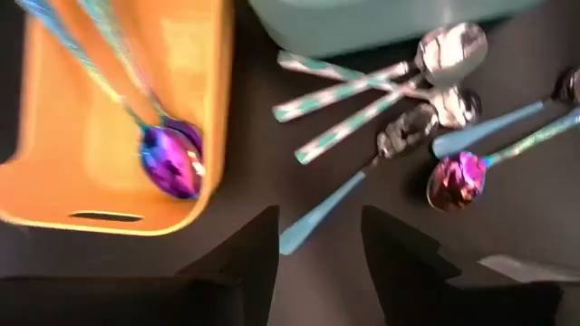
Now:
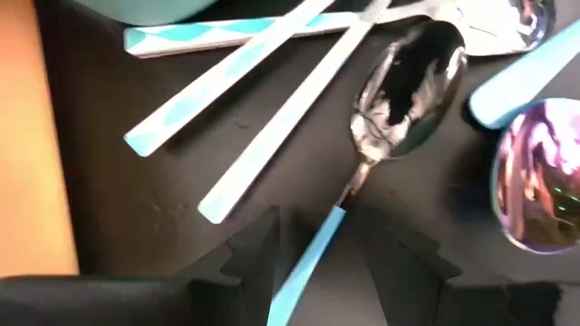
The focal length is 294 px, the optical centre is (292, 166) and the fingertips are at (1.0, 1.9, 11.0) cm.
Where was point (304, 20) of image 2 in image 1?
[375, 80]
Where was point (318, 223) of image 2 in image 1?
[349, 177]
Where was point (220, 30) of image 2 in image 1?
[332, 69]
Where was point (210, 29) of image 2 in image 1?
[327, 67]
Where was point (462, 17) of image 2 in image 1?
[443, 104]
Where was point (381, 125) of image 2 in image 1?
[393, 141]
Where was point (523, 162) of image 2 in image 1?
[444, 175]
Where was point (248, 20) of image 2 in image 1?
[349, 69]
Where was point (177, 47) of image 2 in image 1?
[307, 70]
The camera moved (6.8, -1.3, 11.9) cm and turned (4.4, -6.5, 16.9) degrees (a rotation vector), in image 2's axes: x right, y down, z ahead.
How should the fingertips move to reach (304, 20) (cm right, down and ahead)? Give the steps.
In image 1: (375, 80)
Lens distortion: small
Corrected for the turn = (375, 80) rotated by (-4.4, 6.5, -16.9) degrees = (383, 76)
Shift in x = 383 - 304 = 79 px
Pixels from centre = 383 - 292 = 91 px
Depth = (focal length * move right - pixels from centre * move ahead) / shift = (294 * 6.8 - 91 * 11.9) / 79 = (1999.2 - 1082.9) / 79 = 916.3 / 79 = 11.6 cm
Right of the camera = (x - centre x) * depth / focal length = (304 - 292) * 11.6 / 294 = 0.5 cm
Down from the camera = (y - centre y) * depth / focal length = (20 - 166) * 11.6 / 294 = -5.8 cm
Offset = (right, down, depth) - fingertips = (0.5, -5.8, 11.6) - (1.0, 1.9, 11.0) = (-0.5, -7.7, 0.6) cm
Between the fingers? no
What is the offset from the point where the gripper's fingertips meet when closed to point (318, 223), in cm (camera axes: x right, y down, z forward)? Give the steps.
In image 1: (349, 177)
Lens distortion: small
Corrected for the turn = (349, 177) rotated by (-4.4, 6.5, -16.9) degrees = (388, 177)
Shift in x = 388 - 318 = 70 px
Pixels from centre = 388 - 292 = 96 px
Depth = (focal length * move right - pixels from centre * move ahead) / shift = (294 * 6.8 - 96 * 11.9) / 70 = (1999.2 - 1142.4) / 70 = 856.8 / 70 = 12.2 cm
Right of the camera = (x - centre x) * depth / focal length = (318 - 292) * 12.2 / 294 = 1.1 cm
Down from the camera = (y - centre y) * depth / focal length = (223 - 166) * 12.2 / 294 = 2.4 cm
Offset = (right, down, depth) - fingertips = (1.1, 2.4, 12.2) - (1.0, 1.9, 11.0) = (0.1, 0.5, 1.2) cm
Between the fingers? maybe
